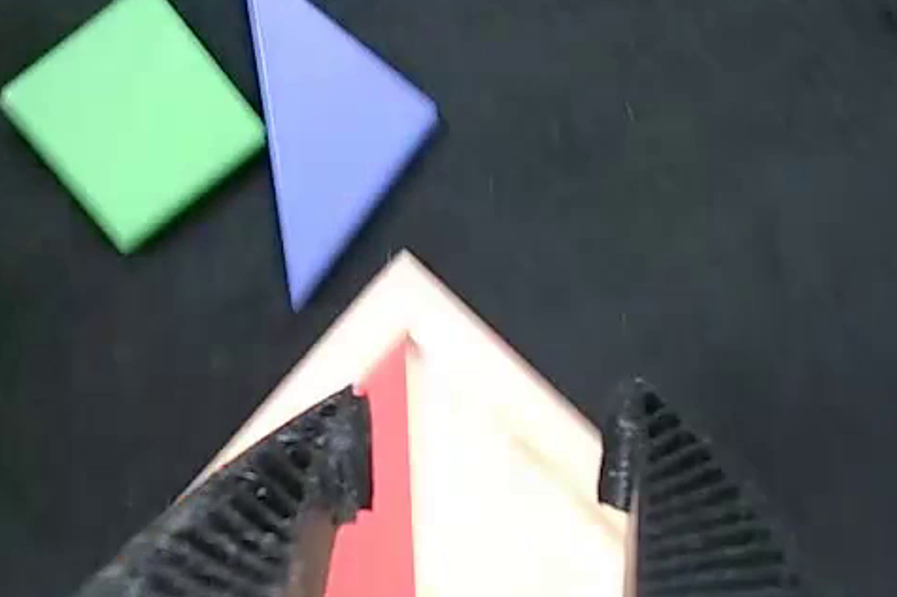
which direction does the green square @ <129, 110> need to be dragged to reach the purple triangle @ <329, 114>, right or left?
right
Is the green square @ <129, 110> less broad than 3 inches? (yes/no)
Yes.
